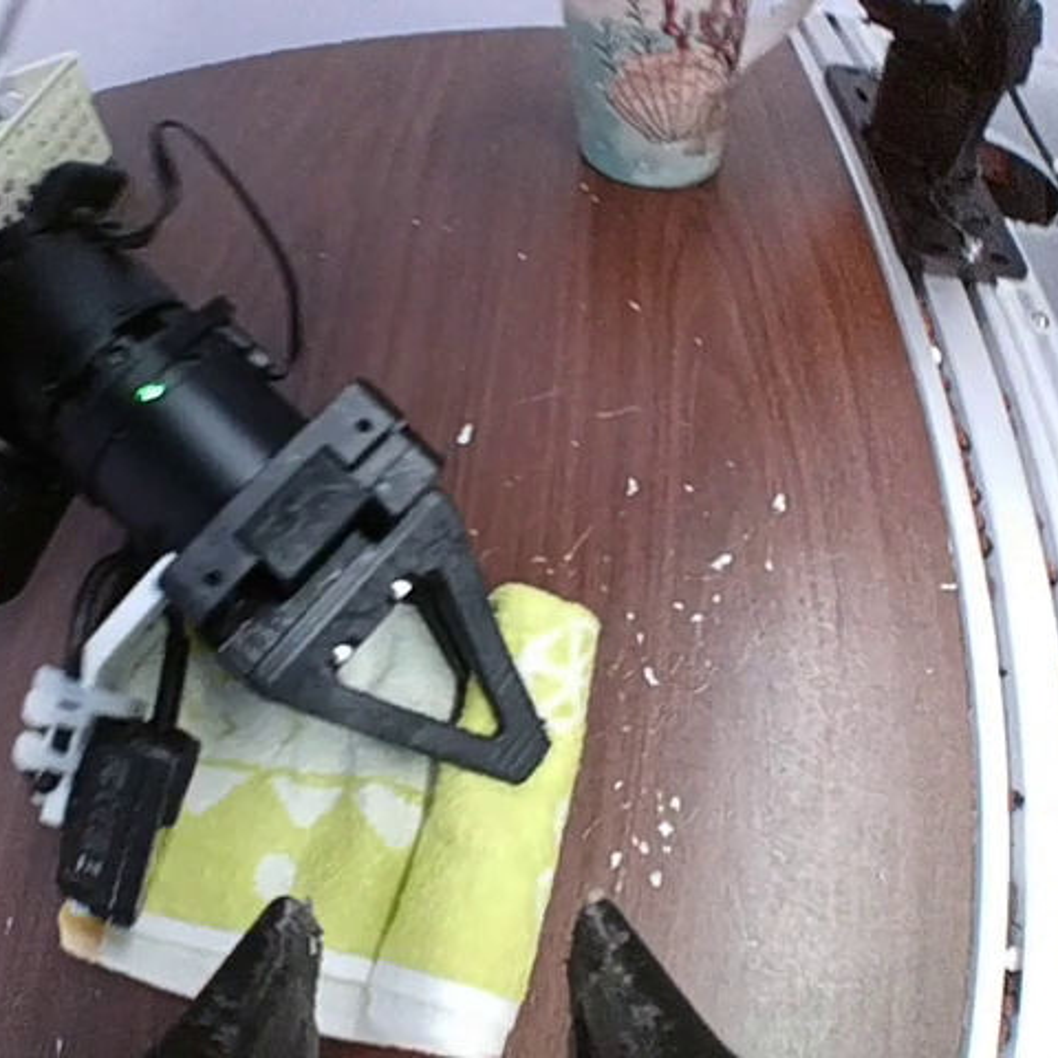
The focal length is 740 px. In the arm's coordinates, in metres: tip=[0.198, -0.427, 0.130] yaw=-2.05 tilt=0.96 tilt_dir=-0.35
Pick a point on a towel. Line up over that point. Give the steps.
Towel: pixel (424, 865)
Spot straight below the gripper: (500, 937)
Gap right in the image ≈ -0.020 m
Gap up in the image ≈ 0.020 m
Image right, in the arm's axes = (cos(yaw), sin(yaw)) = (cos(-2.05), sin(-2.05)) = (-0.461, -0.887)
Image up, in the arm's axes = (-sin(yaw), cos(yaw)) = (0.887, -0.461)
Move = gap right * image right + gap up * image up = -0.020 * (-0.461, -0.887) + 0.020 * (0.887, -0.461) = (0.027, 0.009) m
New position = tip + move = (0.198, -0.427) + (0.027, 0.009) = (0.225, -0.418) m
Length of the move = sqrt(0.027^2 + 0.009^2) = 0.028 m
Lined up to begin with (within 0.02 m)? 0.028 >= 0.02, so no
